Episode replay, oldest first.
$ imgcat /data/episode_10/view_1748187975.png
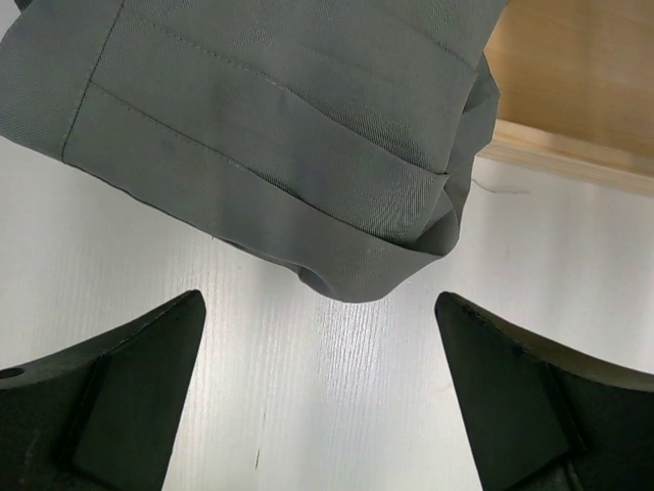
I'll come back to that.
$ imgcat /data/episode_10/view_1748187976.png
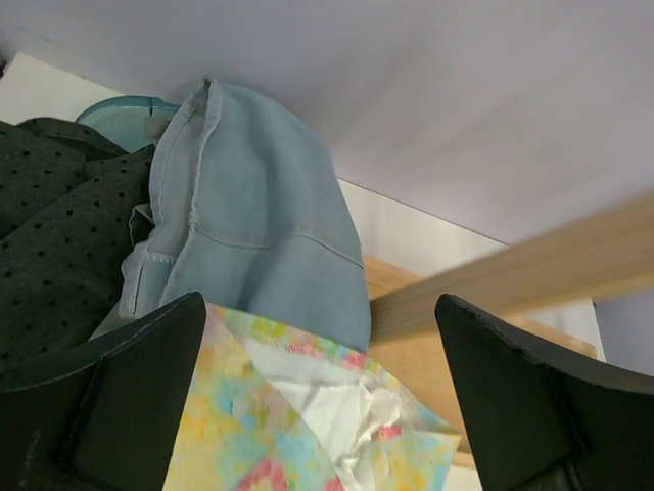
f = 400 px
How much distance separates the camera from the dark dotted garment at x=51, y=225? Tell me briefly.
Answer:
29.4 cm, roughly.
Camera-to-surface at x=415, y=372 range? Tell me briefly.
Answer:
Around 56.8 cm.
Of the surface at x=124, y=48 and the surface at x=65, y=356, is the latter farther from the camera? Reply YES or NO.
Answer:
NO
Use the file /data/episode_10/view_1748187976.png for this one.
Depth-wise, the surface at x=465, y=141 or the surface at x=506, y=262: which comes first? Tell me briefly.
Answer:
Looks like the surface at x=506, y=262.
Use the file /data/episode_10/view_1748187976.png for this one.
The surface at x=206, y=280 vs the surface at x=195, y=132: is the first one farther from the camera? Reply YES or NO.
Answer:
NO
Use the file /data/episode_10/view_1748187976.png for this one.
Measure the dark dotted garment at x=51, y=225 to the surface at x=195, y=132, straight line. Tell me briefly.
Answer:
Best guess: 14.9 cm.
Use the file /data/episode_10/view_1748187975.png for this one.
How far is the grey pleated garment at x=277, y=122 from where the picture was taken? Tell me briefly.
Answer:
The grey pleated garment at x=277, y=122 sits about 18.5 cm away.
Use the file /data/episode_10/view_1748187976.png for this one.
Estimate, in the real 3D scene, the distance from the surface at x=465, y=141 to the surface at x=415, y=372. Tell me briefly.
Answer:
Roughly 32.9 cm in a straight line.
